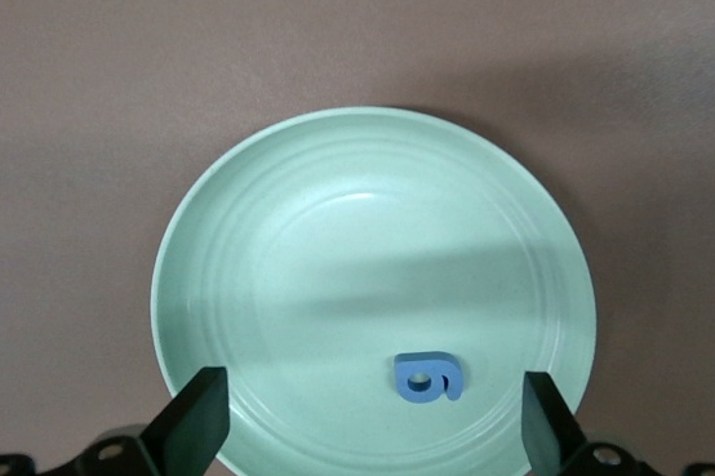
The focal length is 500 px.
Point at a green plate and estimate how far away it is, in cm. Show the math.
Location: (356, 236)
Edge pixels: (151, 308), (594, 308)
Size in the image = 594 − 151 = 443 px
True size ≈ 19.6 cm
Depth = focal length × true size ÷ size in the image = 500 × 19.6 ÷ 443 = 22.1 cm
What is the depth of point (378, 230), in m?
0.235
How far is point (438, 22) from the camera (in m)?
0.221
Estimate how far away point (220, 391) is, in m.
0.145
